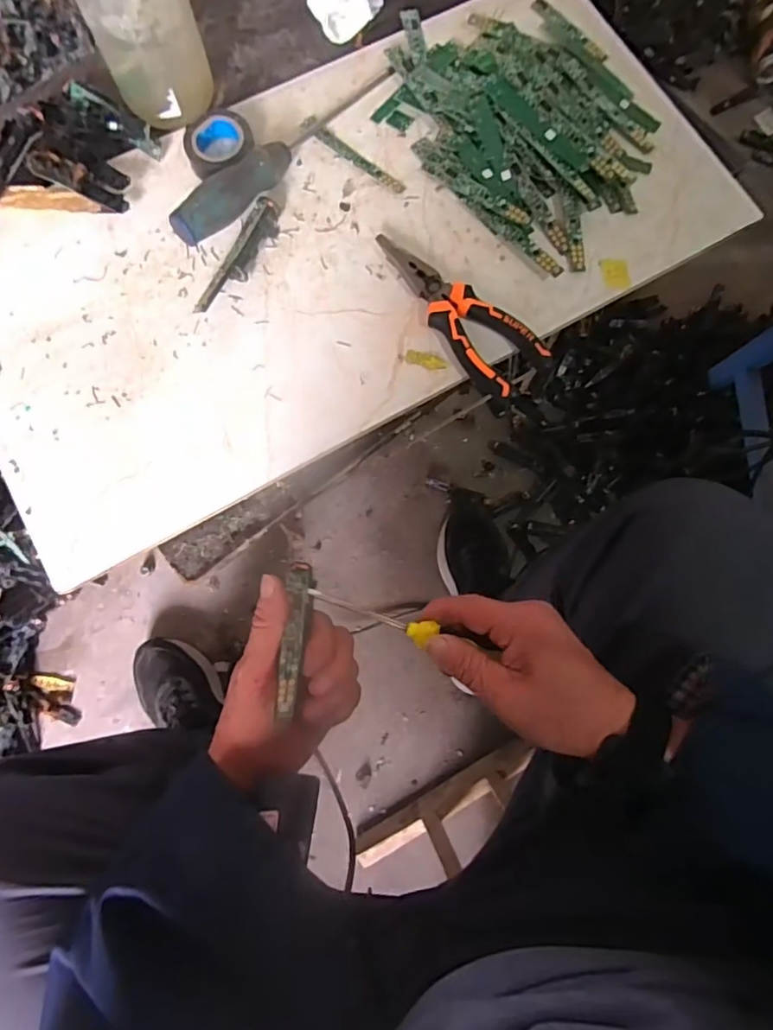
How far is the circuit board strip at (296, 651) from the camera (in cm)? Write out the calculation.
Edges: (302, 563), (288, 722)
Real size across the view ≈ 9.8 cm
Apparent size = √((302 − 288)² + (722 − 563)²) = 160 px
Focal length ≈ 550 px
Depth = focal length × real size / apparent size = 550 × 9.8 / 160 = 33.7 cm
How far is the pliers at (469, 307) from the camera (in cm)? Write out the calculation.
Edges: (377, 235), (510, 404)
Real size across the view ≈ 15.9 cm
Apparent size = √((510 − 377)² + (404 − 235)²) = 215 px
Depth = focal length × real size / apparent size = 550 × 15.9 / 215 = 40.7 cm
